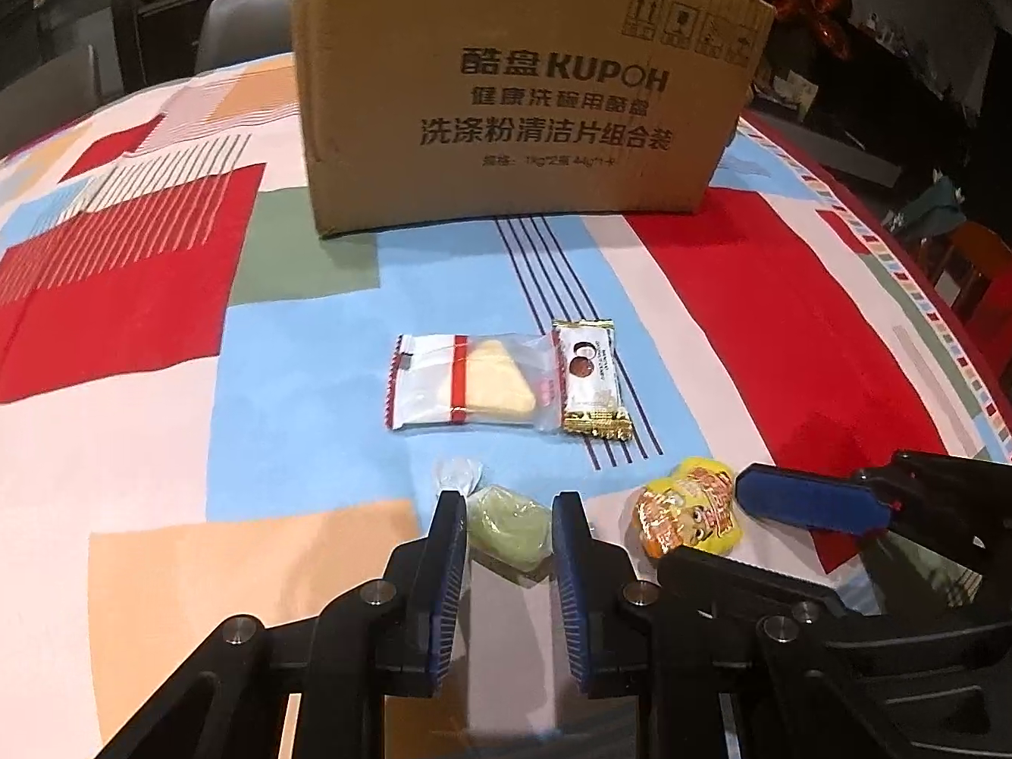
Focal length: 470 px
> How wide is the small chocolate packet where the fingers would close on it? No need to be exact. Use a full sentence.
A grasp on the small chocolate packet requires a jaw opening of about 22 millimetres.
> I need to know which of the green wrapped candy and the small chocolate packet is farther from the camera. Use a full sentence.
Ranking the green wrapped candy and the small chocolate packet by depth, the farther comes out as the small chocolate packet.
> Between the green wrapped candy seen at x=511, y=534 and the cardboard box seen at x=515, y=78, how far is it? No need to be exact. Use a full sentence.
Taking depth into account, the cardboard box and the green wrapped candy are 180 millimetres apart.
